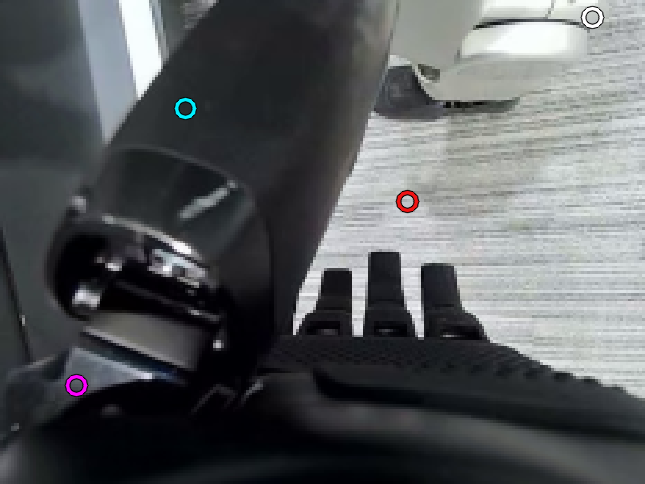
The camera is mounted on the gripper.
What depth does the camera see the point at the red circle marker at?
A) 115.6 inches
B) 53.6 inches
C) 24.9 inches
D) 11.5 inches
C) 24.9 inches
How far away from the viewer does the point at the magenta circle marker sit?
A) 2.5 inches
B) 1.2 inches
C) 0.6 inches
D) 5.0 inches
A) 2.5 inches
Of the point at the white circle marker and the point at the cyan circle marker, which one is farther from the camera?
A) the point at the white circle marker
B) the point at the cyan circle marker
A) the point at the white circle marker
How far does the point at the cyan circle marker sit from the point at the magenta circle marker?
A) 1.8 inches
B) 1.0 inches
A) 1.8 inches
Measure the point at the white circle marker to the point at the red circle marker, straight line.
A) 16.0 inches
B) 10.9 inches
A) 16.0 inches
